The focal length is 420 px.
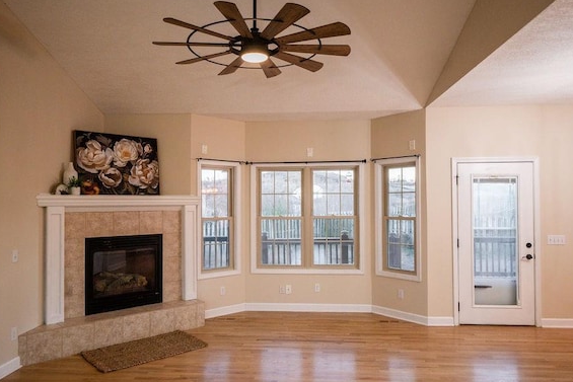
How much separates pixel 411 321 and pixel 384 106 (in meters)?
2.80

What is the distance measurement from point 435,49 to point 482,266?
277cm

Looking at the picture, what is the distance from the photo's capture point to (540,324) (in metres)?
5.24

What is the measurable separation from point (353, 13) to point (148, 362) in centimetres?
388

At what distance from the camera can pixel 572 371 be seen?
12.9 ft

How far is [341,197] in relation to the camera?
20.2 ft

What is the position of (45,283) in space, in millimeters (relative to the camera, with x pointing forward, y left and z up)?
(4371, 2532, -968)

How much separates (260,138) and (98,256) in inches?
105

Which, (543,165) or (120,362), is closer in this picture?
(120,362)

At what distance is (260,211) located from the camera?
619 centimetres

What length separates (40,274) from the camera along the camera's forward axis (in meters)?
4.34

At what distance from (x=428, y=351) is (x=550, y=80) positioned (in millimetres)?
3022

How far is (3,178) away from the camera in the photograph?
12.4ft

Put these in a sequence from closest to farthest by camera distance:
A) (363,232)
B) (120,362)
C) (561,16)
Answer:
(561,16) → (120,362) → (363,232)

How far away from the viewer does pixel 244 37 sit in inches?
107

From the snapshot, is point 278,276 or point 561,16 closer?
point 561,16

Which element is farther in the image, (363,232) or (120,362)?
(363,232)

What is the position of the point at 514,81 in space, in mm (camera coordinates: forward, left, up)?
(4288, -2288, 1098)

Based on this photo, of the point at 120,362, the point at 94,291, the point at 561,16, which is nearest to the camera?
the point at 561,16

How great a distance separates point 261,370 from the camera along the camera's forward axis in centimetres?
394

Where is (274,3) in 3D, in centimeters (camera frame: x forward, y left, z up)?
(384, 11, 170)

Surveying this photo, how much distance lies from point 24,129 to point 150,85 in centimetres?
149

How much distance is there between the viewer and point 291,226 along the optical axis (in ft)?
20.4
